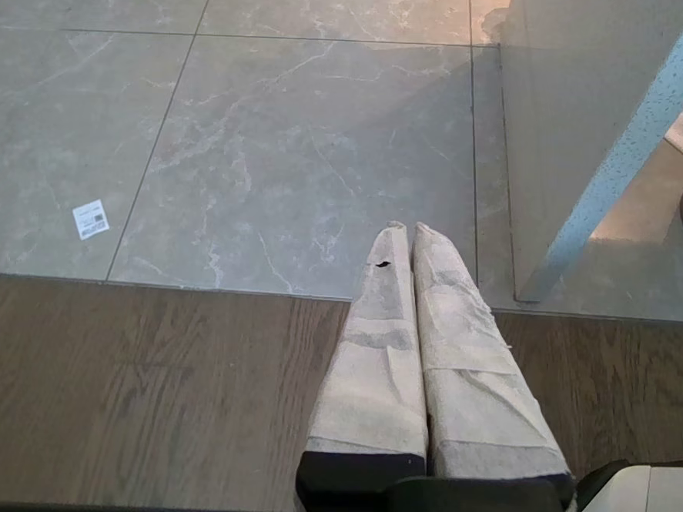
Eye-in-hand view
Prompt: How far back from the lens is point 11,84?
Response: 1087 millimetres.

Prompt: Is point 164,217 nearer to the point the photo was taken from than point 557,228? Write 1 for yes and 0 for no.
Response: 0

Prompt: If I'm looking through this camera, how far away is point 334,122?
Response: 997 millimetres.

